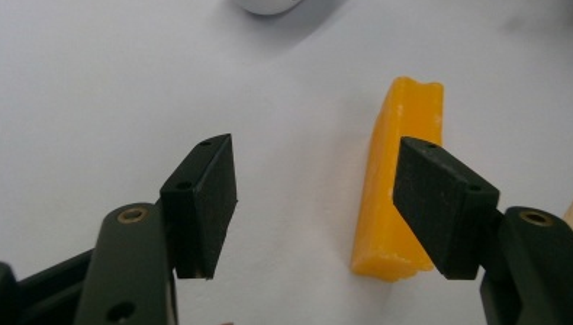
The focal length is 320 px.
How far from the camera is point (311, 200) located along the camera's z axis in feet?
0.72

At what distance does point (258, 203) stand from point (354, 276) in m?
0.08

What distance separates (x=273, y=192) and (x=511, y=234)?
0.17 meters

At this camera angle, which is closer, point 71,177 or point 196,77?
point 71,177

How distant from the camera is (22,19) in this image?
0.30 metres

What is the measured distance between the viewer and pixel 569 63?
0.908 feet

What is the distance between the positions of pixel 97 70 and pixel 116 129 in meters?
0.07

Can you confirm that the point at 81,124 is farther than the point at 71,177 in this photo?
Yes

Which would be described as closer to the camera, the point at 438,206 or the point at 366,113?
the point at 438,206

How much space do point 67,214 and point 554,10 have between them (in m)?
0.46

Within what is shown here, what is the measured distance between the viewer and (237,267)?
0.20 m

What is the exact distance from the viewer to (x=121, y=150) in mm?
237

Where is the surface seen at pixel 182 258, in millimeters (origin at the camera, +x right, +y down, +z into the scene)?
(-27, 25, 80)

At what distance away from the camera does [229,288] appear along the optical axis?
0.19 metres

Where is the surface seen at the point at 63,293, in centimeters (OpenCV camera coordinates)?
(-4.7, 2.7, 6.6)

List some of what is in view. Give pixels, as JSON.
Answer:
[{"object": "block", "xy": [399, 173]}]

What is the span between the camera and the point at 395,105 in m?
0.18

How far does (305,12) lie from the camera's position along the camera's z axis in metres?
0.30
